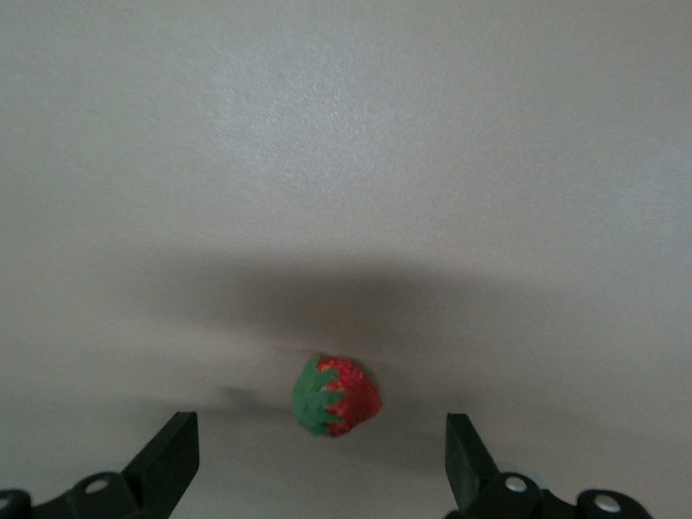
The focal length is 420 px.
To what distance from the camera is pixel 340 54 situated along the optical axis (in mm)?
163

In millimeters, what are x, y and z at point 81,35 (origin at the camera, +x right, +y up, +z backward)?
(-103, 88, -159)

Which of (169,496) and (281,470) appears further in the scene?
(281,470)

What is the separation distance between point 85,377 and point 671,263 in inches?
10.14

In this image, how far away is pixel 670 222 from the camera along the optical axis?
0.177 metres

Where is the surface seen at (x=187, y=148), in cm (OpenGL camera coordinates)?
(-6.5, 4.6, -16.6)

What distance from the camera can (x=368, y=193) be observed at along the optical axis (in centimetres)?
17.1

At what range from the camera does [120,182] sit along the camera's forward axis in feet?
0.550

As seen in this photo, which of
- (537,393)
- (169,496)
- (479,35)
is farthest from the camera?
(537,393)

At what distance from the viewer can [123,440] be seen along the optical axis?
0.601ft

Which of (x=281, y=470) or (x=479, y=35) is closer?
(x=479, y=35)

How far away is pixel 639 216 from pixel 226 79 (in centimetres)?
17.9

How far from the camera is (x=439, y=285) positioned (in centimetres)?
17.8

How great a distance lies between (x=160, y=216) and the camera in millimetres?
170

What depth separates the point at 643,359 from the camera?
18.5 cm

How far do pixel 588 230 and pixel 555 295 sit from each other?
0.101 feet

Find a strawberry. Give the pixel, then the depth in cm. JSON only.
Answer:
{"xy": [335, 396], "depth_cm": 16.3}

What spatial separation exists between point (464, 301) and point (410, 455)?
75mm
